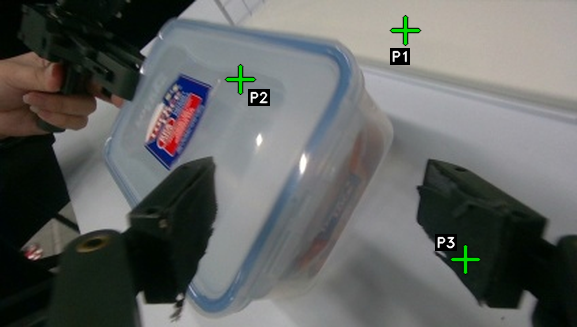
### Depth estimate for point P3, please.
9.2 cm.

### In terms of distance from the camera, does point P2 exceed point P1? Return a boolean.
False

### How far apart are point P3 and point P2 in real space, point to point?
13.9 cm.

